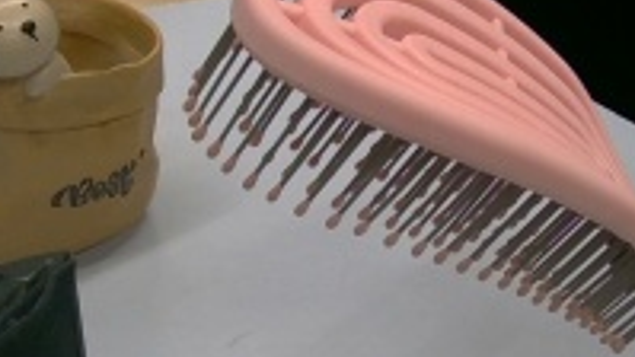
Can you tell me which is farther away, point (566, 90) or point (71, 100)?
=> point (71, 100)
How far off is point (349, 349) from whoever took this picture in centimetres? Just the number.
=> 25.8
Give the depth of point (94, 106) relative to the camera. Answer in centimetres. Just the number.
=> 23.2
